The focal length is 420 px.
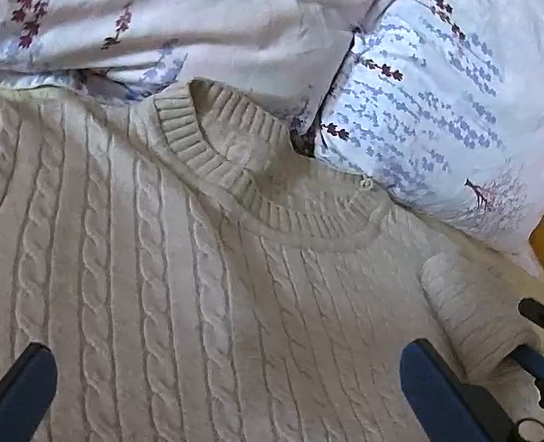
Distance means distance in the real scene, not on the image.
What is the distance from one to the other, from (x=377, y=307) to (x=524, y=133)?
26.7 cm

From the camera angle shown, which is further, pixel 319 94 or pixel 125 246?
pixel 319 94

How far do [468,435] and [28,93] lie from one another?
0.277m

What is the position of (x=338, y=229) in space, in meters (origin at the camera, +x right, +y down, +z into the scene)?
(0.049, 0.006, 0.304)

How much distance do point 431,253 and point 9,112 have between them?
1.152 feet

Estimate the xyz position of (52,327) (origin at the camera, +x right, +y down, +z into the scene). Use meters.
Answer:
(-0.087, 0.043, 0.146)

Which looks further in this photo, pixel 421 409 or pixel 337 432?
pixel 337 432

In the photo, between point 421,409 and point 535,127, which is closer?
point 421,409

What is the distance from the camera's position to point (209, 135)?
26.1cm

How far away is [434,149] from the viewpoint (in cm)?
34.8

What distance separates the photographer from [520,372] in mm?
287

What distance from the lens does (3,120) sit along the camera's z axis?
0.185 meters

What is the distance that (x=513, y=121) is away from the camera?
1.183ft

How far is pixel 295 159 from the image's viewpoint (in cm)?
32.9

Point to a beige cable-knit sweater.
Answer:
[166, 298]

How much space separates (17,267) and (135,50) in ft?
0.487

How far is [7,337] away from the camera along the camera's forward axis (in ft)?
0.431

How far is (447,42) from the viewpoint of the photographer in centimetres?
32.0
